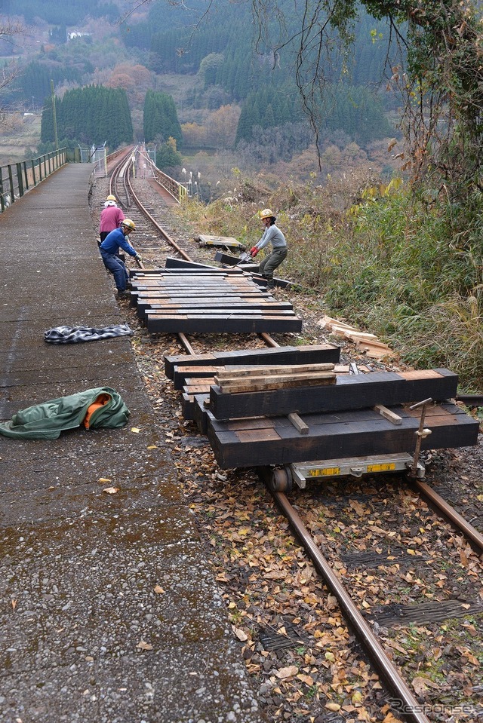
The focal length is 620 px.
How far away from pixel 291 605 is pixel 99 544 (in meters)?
1.37

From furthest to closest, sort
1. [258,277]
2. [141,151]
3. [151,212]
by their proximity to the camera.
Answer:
1. [141,151]
2. [151,212]
3. [258,277]

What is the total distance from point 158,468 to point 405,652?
2396 mm

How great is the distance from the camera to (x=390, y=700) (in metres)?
3.39

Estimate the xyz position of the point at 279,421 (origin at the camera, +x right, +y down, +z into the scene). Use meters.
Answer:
(0.33, 0.53, 5.41)

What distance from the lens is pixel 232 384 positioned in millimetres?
5234

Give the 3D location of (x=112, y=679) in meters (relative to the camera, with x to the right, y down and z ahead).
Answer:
(-0.67, 1.66, 3.21)

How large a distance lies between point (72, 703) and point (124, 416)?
3.14 m

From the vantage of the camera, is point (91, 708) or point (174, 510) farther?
point (174, 510)

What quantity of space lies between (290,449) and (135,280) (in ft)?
22.3

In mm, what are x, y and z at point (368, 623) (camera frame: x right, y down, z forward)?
(820, 1693, 3980)

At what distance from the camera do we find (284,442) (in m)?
5.05

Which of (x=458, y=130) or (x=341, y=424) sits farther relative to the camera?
(x=458, y=130)

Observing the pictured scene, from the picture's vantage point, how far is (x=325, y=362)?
7.04 m

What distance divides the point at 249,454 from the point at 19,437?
2.16 m

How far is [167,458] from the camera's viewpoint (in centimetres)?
538

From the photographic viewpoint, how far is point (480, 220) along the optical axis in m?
8.95

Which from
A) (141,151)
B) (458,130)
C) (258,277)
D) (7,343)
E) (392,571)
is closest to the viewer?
(392,571)

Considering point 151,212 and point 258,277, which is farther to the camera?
point 151,212

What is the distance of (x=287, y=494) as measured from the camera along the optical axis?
5395 mm

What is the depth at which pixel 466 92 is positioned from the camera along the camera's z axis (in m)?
8.95

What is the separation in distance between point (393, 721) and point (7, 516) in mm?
2877

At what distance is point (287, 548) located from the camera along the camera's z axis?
4723 mm
